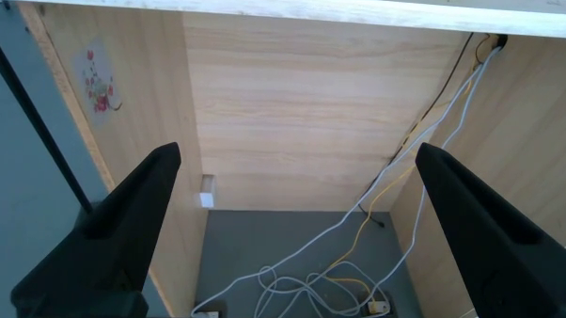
point x=101, y=17 distance from lens (cm) ... 37.3
nearer of point x=233, y=147 and point x=275, y=44 ... point x=275, y=44
more remote of point x=319, y=262 and point x=185, y=232 ... point x=319, y=262
nearer to lens (point x=253, y=24 / point x=367, y=232) ... point x=253, y=24
